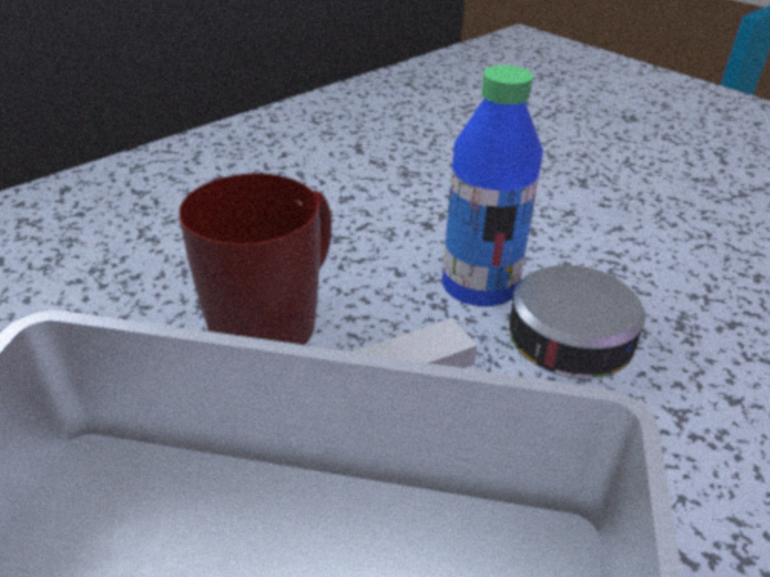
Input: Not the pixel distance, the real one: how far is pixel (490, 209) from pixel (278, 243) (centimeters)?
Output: 14.3
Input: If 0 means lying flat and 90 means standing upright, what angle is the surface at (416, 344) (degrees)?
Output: 0
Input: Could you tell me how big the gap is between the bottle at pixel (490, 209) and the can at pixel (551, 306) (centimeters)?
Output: 1.2
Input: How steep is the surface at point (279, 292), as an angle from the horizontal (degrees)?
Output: 87
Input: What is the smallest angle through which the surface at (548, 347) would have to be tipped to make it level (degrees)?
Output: 90
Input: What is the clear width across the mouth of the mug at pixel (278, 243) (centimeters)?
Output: 8.2
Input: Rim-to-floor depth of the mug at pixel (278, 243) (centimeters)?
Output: 9.0
